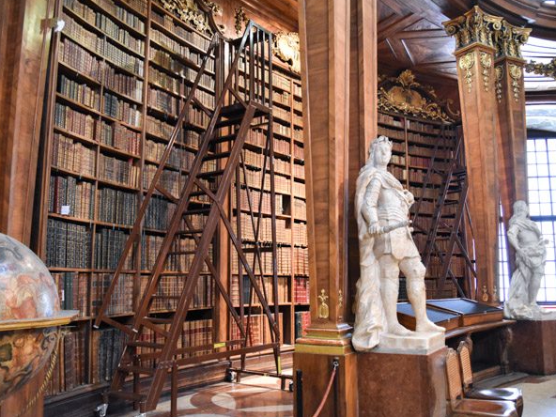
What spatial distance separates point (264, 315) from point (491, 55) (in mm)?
5104

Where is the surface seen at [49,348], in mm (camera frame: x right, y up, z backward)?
(-884, -543, -1931)

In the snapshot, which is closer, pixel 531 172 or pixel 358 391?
pixel 358 391

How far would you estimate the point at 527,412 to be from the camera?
4380 mm

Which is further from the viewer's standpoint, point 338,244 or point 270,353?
point 270,353

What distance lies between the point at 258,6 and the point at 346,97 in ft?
13.4

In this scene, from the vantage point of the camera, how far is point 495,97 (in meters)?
7.64

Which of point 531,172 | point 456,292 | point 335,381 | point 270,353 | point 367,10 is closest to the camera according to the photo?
point 335,381

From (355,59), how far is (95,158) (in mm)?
2662

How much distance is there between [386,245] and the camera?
11.8 ft

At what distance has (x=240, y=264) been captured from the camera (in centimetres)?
601

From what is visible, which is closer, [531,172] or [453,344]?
[453,344]

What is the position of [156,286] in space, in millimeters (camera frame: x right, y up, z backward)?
(-1191, -769, -4907)

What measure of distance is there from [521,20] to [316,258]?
22.0ft

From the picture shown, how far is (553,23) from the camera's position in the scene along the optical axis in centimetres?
870

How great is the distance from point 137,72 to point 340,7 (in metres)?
2.59

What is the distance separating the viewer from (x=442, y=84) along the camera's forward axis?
36.1 ft

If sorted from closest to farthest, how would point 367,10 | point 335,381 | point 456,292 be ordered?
1. point 335,381
2. point 367,10
3. point 456,292

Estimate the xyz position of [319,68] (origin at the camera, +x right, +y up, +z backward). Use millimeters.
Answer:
(326, 1095, -3930)

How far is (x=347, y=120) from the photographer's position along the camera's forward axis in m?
3.95

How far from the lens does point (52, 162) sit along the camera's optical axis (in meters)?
4.45

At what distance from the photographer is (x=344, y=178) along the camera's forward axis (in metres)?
3.86

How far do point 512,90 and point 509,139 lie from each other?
79 cm
